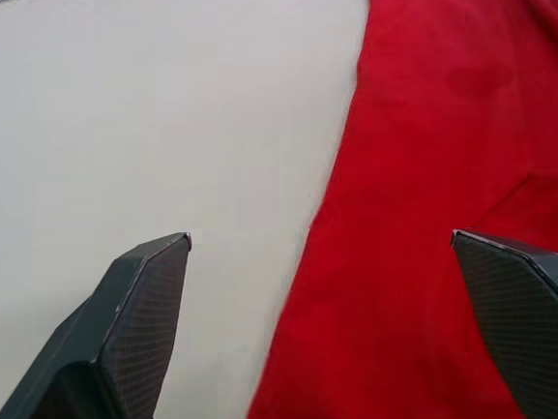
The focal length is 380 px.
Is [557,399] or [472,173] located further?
[472,173]

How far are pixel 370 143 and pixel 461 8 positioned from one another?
0.21 metres

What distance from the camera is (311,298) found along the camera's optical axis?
137mm

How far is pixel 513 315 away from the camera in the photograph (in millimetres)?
73

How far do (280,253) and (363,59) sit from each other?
17.9cm

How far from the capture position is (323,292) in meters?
0.14

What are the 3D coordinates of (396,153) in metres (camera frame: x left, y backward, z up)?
(-0.059, -0.193, 0.028)

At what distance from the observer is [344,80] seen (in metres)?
0.26

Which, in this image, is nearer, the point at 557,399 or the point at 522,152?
the point at 557,399

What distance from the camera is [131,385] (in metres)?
0.06

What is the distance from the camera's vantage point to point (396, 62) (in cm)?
26.3

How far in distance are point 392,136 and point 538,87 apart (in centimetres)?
11.0

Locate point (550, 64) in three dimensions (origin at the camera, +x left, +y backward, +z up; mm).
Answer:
(-181, -250, 96)

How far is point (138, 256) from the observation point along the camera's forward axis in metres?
0.07

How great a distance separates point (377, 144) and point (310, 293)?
9.7 centimetres

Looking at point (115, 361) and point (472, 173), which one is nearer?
point (115, 361)

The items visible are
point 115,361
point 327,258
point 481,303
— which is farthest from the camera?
point 327,258

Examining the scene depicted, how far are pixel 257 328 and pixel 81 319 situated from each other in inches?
2.92

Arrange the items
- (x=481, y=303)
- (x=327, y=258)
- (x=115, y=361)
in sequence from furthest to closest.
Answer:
(x=327, y=258) → (x=481, y=303) → (x=115, y=361)

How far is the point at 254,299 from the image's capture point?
0.14 metres

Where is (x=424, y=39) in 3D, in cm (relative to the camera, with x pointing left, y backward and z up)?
(-11.0, -28.6, 12.9)

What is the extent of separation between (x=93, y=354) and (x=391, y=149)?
0.564 feet

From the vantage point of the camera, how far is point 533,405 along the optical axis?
0.221 feet
